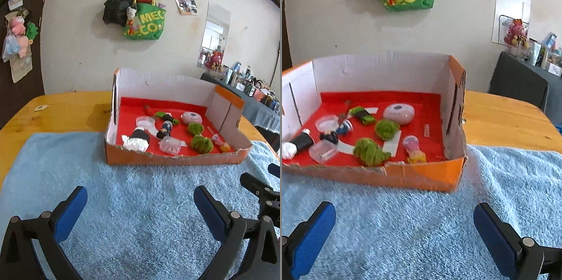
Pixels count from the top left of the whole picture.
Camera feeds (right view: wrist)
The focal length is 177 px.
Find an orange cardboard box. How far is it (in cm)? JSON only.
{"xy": [422, 174], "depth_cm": 17.3}
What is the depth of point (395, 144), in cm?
24.1
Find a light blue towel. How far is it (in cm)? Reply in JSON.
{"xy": [410, 247], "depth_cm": 14.5}
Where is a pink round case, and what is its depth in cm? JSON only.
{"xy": [398, 113], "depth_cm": 26.9}
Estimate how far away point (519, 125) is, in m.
0.307
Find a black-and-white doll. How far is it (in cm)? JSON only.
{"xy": [294, 145], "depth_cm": 21.3}
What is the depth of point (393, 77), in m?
0.331
